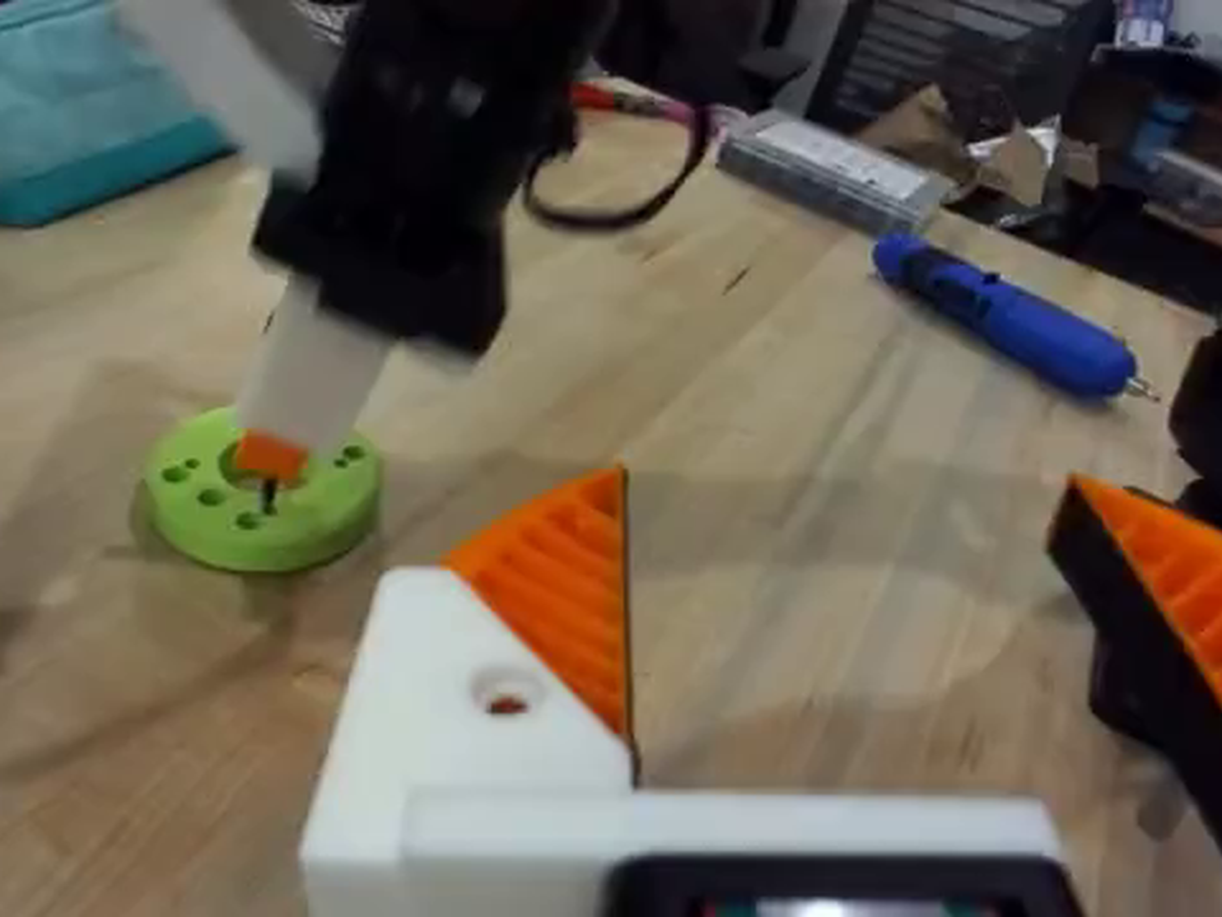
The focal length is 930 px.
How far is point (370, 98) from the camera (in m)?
0.211
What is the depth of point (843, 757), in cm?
35.5
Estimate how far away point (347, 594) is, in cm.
35.8
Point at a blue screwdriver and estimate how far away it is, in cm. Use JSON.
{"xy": [1050, 340], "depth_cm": 63.7}
